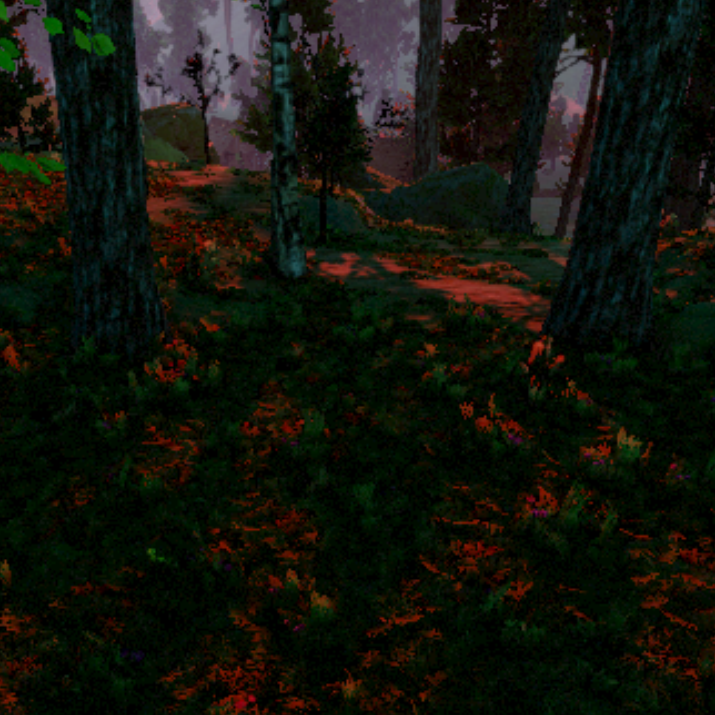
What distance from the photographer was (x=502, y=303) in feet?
40.7

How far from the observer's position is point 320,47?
174 feet

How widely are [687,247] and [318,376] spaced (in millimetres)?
9906

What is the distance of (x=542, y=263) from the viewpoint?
17.4m

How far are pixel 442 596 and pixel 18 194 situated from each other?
13.4 m

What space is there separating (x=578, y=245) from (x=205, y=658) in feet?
24.2

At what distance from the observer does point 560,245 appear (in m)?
20.3

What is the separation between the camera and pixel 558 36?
75.0ft

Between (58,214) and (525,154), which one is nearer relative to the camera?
(58,214)

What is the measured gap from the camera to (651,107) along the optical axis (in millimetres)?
8935

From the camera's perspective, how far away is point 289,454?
6.87 metres

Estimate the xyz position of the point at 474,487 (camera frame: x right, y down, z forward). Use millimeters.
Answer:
(1018, 1194, 6407)

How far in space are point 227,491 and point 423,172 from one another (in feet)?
137

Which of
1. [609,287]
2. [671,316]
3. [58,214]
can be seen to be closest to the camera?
[609,287]

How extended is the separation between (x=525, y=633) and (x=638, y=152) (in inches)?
256

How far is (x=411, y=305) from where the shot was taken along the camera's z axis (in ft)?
39.2

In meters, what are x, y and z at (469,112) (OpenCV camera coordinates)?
(7.27, -16.26, 52.71)

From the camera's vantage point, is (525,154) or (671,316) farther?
(525,154)

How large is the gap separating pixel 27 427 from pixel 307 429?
3006 millimetres

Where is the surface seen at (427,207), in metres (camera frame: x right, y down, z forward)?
(3.07, -6.76, 35.39)

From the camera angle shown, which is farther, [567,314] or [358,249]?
[358,249]

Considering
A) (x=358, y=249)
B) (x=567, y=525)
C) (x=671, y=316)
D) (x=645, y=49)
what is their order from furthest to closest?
(x=358, y=249)
(x=671, y=316)
(x=645, y=49)
(x=567, y=525)

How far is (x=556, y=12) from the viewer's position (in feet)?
74.3
